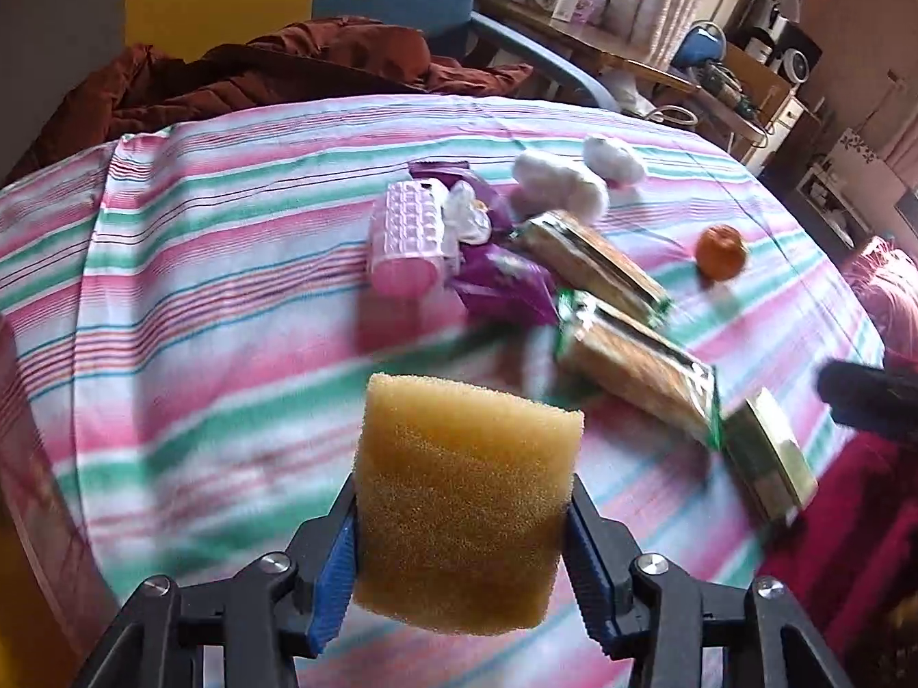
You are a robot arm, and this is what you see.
The vertical direction in the picture that takes the purple packet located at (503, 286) to the yellow sponge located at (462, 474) is down.
the yellow sponge is the destination; in depth from the camera, the purple packet goes closer
